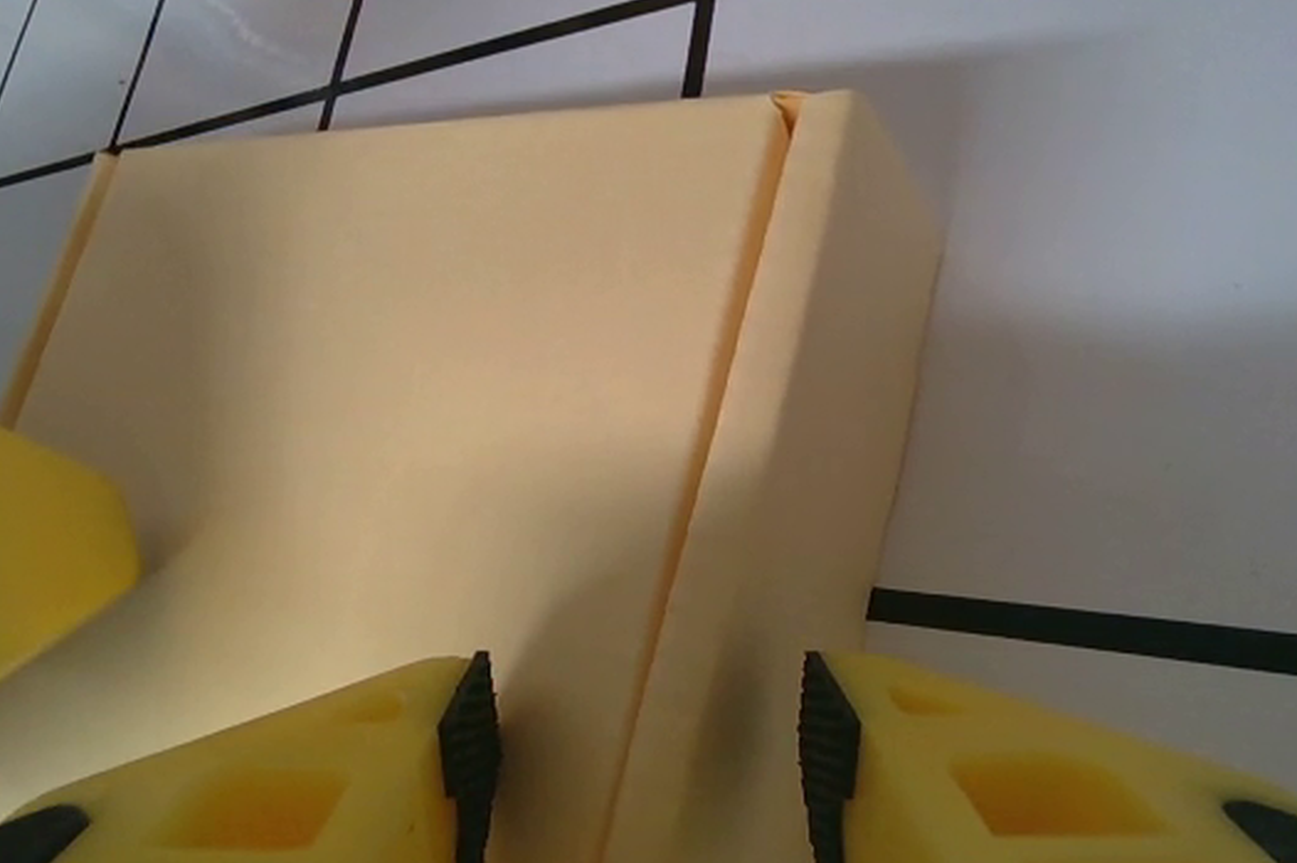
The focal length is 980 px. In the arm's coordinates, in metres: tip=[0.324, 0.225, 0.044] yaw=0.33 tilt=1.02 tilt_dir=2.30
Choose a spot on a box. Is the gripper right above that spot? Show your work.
Box: at (543, 393)
Spot straight below the gripper: (649, 707)
Offset right in the image: about -0.009 m
Offset up in the image: about 0.033 m
Image right, in the arm's axes = (cos(yaw), sin(yaw)) = (cos(0.33), sin(0.33)) = (0.946, 0.324)
Image up, in the arm's axes = (-sin(yaw), cos(yaw)) = (-0.324, 0.946)
Move = offset right * image right + offset up * image up = -0.009 * (0.946, 0.324) + 0.033 * (-0.324, 0.946) = (-0.019, 0.028) m
Goal = tip + move = (0.324, 0.225) + (-0.019, 0.028) = (0.305, 0.253) m
Length of the move = sqrt((-0.019)^2 + 0.028^2) = 0.034 m
Lined up (within 0.02 m)? 0.034 >= 0.02, so no
